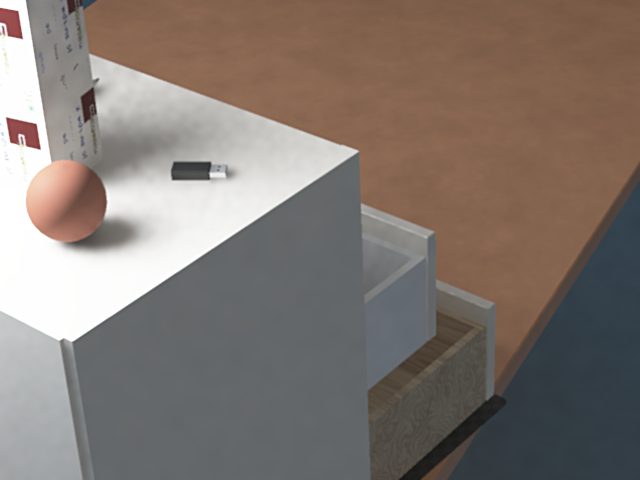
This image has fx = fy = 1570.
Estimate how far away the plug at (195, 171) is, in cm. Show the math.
True span ~ 4.1 cm
Edge pixels: (171, 171), (226, 171)
Span in the image = 226 - 171 = 55 px
Depth = focal length * true span / span in the image = 1570 * 4.1 / 55 = 117.0 cm
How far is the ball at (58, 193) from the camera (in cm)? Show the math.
True span ~ 5.5 cm
Edge pixels: (37, 172), (94, 229)
Span in the image = sqrt((94 - 37)**2 + (229 - 172)**2) = 81 px
Depth = focal length * true span / span in the image = 1570 * 5.5 / 81 = 106.6 cm
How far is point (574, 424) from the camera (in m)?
2.54
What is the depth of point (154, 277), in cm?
106.0
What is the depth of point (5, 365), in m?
1.07
